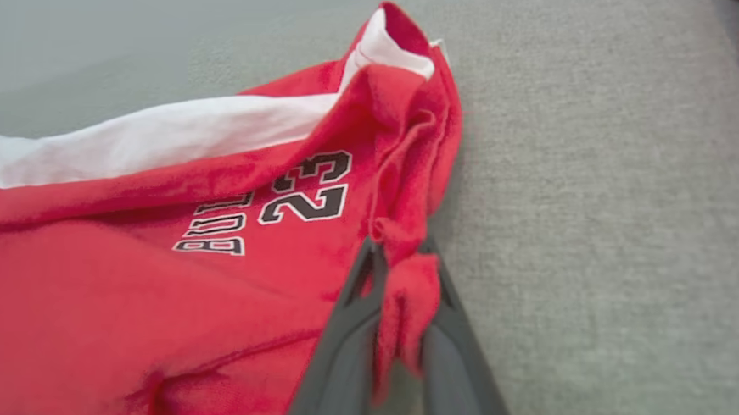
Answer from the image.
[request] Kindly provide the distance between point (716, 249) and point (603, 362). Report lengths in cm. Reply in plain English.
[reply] The straight-line distance between point (716, 249) and point (603, 362) is 4.4 centimetres.
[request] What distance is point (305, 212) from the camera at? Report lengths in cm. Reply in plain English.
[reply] The distance from the camera to point (305, 212) comes out to 13.9 centimetres.
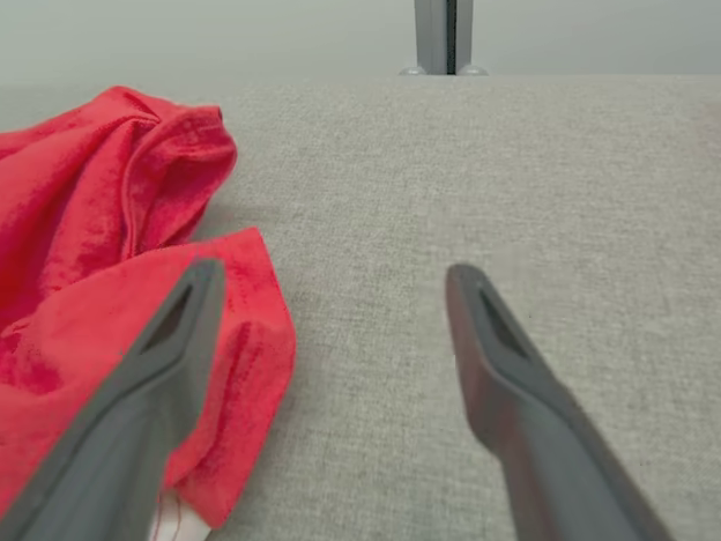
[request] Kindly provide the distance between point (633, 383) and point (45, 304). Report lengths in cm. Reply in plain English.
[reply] The straight-line distance between point (633, 383) and point (45, 304) is 19.0 centimetres.
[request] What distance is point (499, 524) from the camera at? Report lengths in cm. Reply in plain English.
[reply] The distance from the camera to point (499, 524) comes out to 16.0 centimetres.
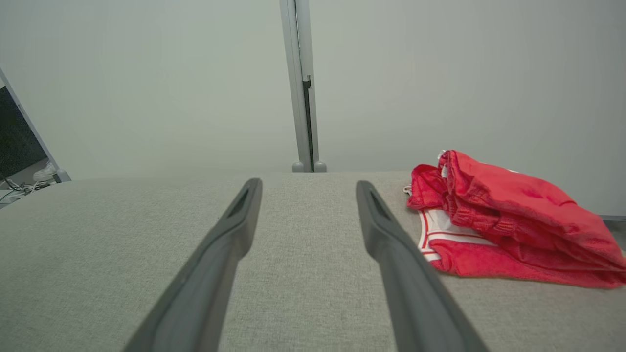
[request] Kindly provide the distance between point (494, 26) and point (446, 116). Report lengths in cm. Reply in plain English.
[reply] The straight-line distance between point (494, 26) and point (446, 116) is 22.4 centimetres.
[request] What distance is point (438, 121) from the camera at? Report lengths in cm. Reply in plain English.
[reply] The distance from the camera to point (438, 121) comes out to 66.6 centimetres.
